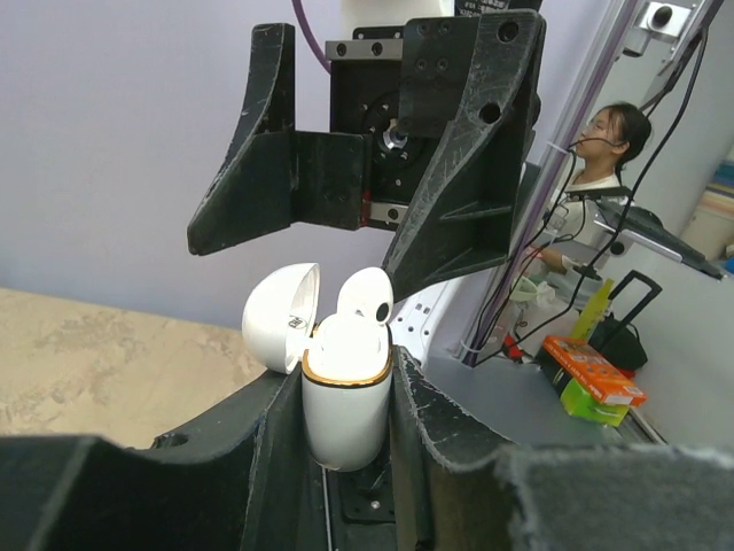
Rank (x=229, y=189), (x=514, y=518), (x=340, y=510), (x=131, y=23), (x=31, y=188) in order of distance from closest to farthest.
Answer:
1. (x=514, y=518)
2. (x=229, y=189)
3. (x=340, y=510)
4. (x=131, y=23)
5. (x=31, y=188)

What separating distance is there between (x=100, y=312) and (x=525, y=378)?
2.446 feet

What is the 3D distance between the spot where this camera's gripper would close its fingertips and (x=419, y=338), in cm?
36.3

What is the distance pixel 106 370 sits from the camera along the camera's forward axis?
0.559 meters

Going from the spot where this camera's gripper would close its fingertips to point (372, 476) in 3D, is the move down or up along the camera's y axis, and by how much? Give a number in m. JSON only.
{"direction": "down", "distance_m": 0.204}

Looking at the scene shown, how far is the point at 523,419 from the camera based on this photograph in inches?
28.99

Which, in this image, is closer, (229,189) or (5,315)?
(229,189)

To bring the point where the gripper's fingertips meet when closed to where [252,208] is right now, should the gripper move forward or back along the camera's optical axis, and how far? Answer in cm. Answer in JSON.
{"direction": "forward", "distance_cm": 6.4}

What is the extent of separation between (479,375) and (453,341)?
0.081 m

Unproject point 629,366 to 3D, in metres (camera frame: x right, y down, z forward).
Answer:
(1.350, 0.464, 2.350)

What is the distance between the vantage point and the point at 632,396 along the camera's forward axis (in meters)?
0.765

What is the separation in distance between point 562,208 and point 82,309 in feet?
2.604

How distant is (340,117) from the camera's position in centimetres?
23.9

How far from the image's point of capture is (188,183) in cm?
66.2

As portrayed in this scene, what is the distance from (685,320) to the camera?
2.204 m

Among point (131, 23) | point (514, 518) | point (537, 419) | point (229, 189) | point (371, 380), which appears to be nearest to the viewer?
point (514, 518)

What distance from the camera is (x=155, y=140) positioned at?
631mm

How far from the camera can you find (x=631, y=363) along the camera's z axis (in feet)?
7.678

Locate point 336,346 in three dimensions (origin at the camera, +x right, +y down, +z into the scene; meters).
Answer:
(-0.009, 0.016, 0.108)

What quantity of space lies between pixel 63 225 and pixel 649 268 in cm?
227.2

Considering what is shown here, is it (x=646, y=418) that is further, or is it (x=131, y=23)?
(x=646, y=418)

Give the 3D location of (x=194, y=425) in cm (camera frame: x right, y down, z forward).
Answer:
(-3.2, 2.6, 7.8)

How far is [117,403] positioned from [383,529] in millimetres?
337

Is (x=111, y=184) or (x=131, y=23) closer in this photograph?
(x=131, y=23)

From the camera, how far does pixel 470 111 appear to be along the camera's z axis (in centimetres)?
17.1

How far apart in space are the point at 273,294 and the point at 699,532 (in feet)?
0.325

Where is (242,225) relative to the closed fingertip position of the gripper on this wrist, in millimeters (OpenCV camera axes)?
(-53, -49, 60)
